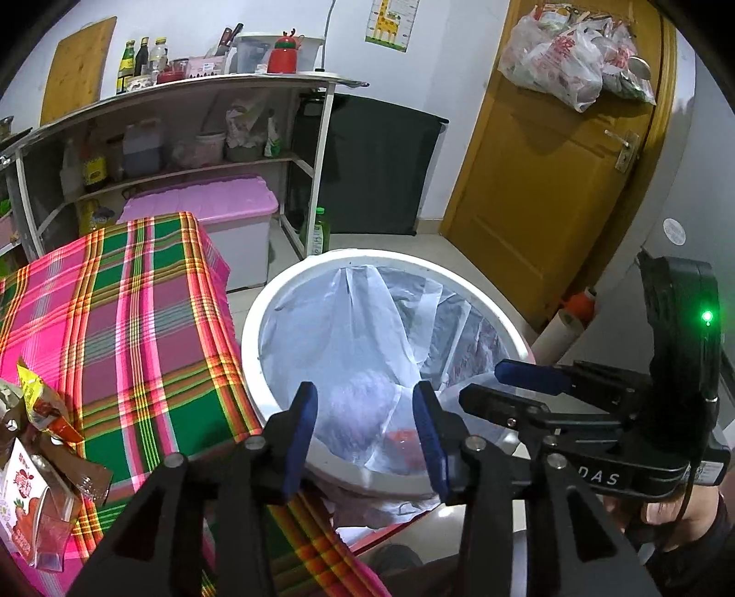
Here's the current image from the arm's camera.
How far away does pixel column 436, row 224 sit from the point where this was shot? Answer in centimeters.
153.0

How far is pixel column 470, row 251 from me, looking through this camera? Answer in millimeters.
1414

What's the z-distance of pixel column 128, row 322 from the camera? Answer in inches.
6.9

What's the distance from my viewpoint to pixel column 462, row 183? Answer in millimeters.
1336

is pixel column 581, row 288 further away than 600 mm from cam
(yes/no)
yes

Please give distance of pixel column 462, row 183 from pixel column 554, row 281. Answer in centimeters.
71.8

